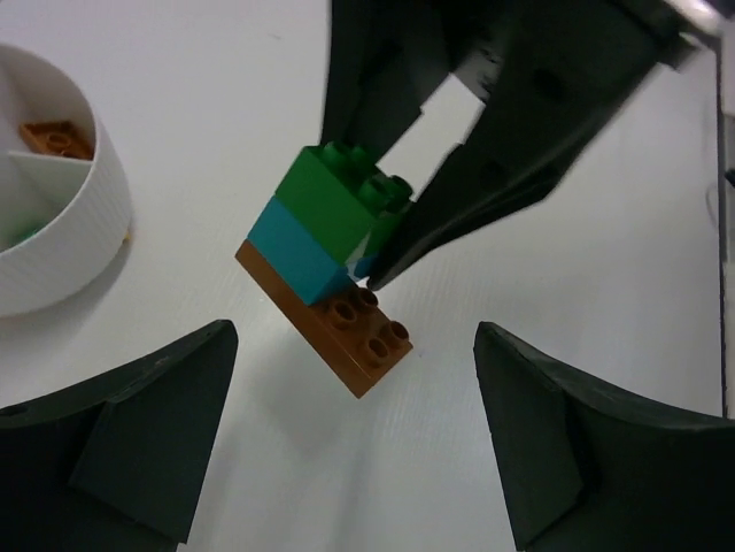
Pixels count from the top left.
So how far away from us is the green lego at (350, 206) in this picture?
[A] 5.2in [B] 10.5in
[A] 5.2in
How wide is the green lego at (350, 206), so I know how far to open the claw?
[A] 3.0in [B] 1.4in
[B] 1.4in
